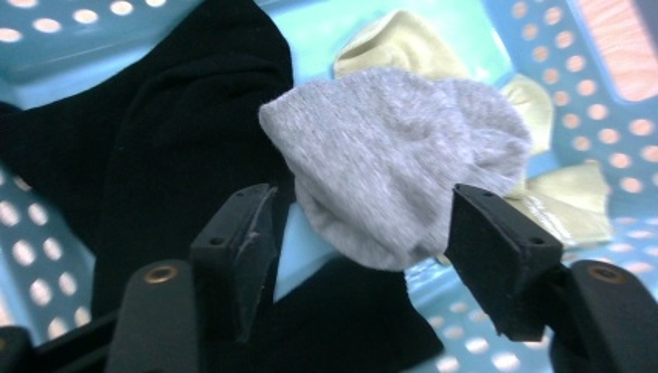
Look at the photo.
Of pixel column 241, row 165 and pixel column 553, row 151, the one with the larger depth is pixel column 553, row 151.
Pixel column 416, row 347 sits 140 millimeters from the camera.
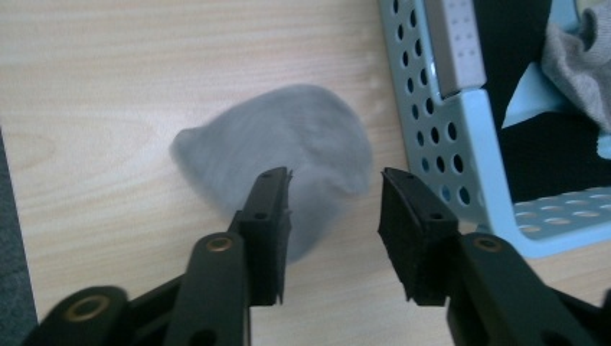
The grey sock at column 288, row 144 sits 178 millimeters from the camera.
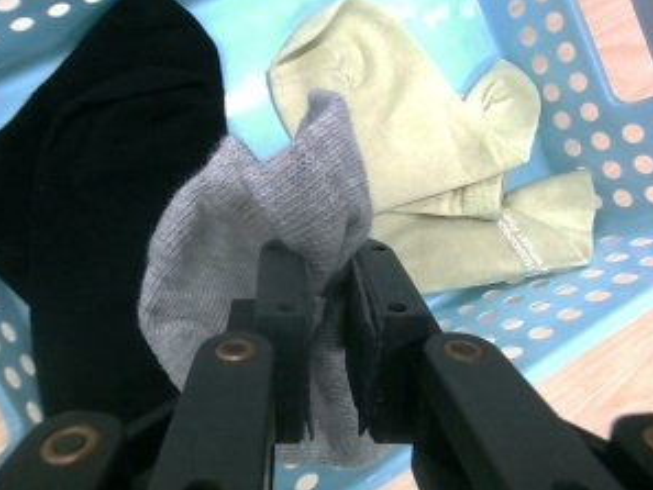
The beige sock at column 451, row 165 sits 237 millimeters from the camera.
